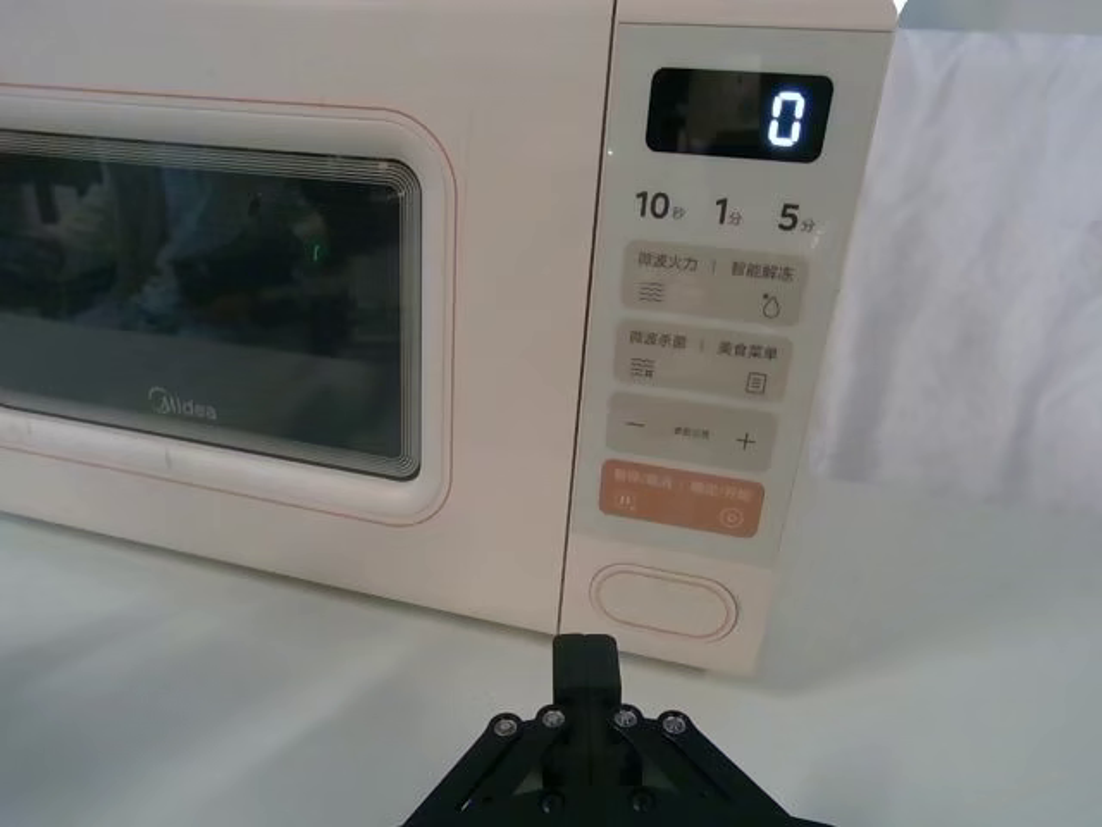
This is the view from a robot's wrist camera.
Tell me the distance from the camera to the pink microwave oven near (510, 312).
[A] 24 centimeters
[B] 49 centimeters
[A]
